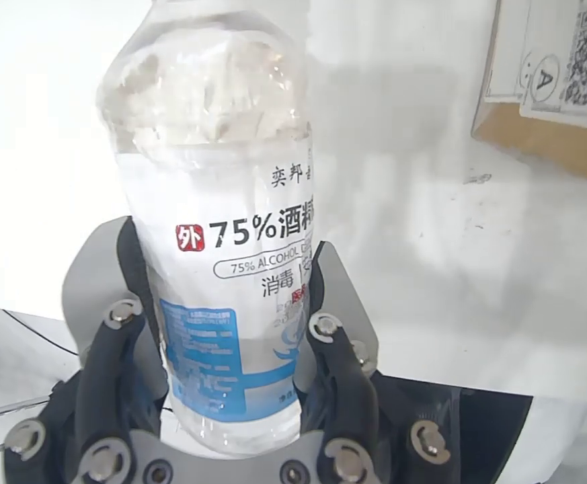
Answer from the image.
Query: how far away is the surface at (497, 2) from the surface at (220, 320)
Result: 17.8 cm
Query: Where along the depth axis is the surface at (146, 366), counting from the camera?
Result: 8.5 cm
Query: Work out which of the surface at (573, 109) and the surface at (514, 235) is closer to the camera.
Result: The surface at (573, 109)
